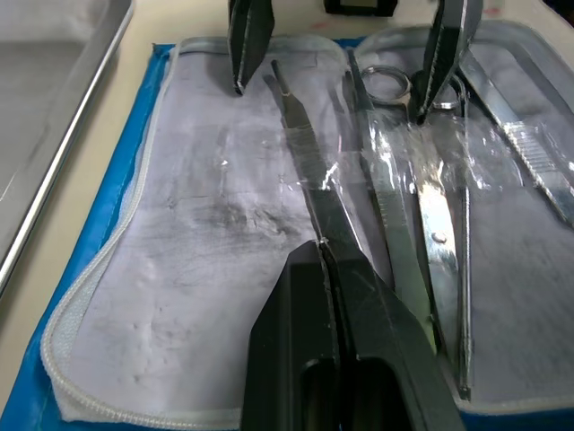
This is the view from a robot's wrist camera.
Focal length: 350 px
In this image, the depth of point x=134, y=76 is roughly 6.7 in.
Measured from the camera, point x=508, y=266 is 4.0 in away.
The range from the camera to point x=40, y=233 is 4.6 in.
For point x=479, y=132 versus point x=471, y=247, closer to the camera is point x=471, y=247.
